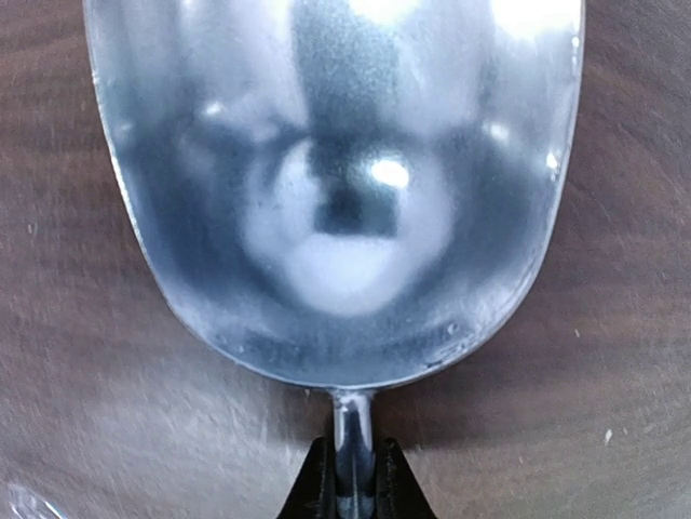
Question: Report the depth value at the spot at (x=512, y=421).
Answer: Around 9.7 centimeters

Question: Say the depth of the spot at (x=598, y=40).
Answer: Around 7.8 centimeters

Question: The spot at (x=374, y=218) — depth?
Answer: Around 8.2 centimeters

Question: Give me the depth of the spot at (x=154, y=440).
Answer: Around 9.8 centimeters

